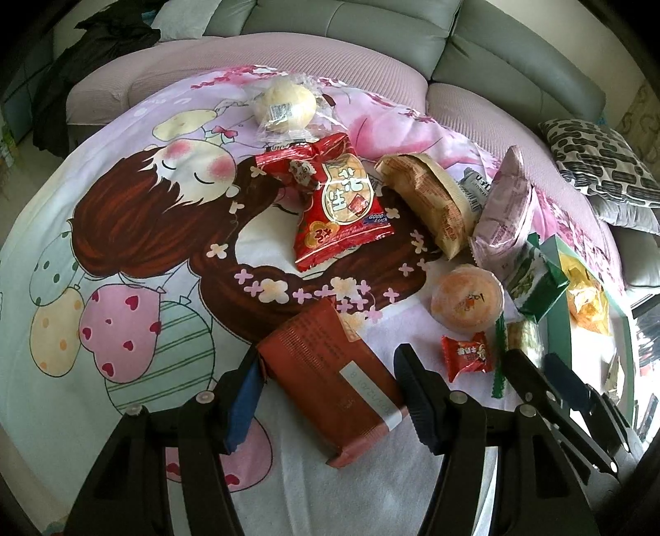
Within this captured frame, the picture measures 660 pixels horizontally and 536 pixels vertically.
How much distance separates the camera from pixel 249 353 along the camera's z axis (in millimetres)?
103

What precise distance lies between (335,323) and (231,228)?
9.4 centimetres

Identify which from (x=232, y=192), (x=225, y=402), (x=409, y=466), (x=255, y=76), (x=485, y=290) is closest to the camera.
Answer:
(x=225, y=402)

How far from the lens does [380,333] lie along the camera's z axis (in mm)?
140

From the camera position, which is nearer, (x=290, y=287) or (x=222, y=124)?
(x=290, y=287)

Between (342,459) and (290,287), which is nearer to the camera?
(342,459)

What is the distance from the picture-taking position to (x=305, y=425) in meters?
0.110

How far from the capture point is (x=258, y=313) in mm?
131

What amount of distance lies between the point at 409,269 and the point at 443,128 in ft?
0.867

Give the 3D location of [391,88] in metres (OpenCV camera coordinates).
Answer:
(0.120, -0.376, 0.371)

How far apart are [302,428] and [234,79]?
40.2 centimetres

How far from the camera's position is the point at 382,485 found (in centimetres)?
10.1

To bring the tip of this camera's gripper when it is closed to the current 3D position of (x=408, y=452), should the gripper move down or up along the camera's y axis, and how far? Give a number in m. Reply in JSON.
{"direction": "down", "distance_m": 0.057}

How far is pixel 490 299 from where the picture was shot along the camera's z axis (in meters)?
0.132

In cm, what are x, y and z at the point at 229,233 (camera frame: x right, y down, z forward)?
(-6.3, -3.2, 14.9)

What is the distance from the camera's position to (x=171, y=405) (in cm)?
9.8

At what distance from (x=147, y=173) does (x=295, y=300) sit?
0.162 meters

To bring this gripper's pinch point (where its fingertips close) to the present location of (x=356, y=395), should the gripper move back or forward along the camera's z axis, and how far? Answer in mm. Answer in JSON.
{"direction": "back", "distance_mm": 35}

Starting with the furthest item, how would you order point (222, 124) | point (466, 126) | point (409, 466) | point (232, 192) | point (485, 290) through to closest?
point (466, 126) > point (222, 124) > point (232, 192) > point (485, 290) > point (409, 466)

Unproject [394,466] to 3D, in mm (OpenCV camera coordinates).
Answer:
(35, 98, 107)

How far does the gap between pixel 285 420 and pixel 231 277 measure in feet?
0.271

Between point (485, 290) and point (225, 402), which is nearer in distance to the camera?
point (225, 402)

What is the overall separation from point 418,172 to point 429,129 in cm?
17.3

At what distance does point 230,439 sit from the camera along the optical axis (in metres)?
0.064

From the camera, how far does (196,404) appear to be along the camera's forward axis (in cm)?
6.9

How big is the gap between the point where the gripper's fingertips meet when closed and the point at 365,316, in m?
0.030

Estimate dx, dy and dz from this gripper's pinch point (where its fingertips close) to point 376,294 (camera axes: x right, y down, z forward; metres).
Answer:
(0.029, -0.028, 0.020)
